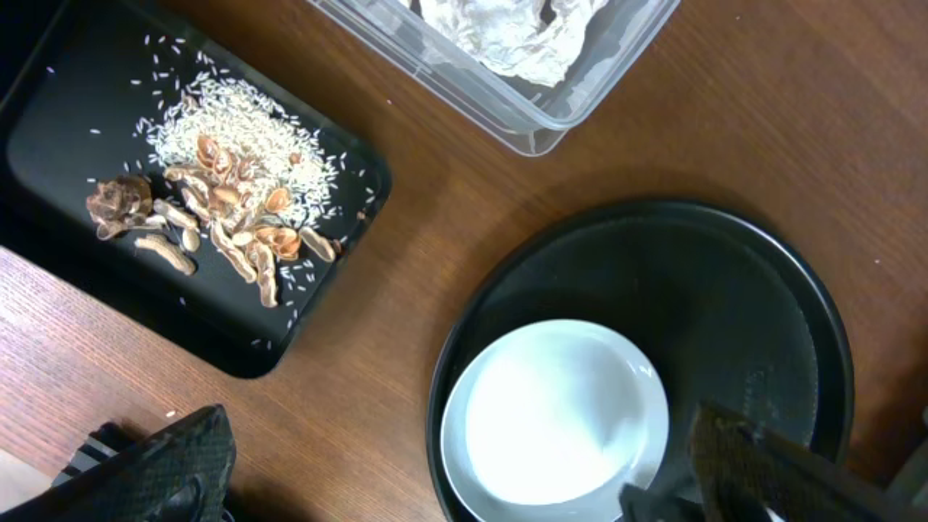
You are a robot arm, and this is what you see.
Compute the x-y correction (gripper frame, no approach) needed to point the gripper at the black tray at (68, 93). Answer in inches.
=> 11.0 in left and 1.4 in up
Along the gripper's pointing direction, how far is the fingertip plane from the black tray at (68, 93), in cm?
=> 27.5 cm
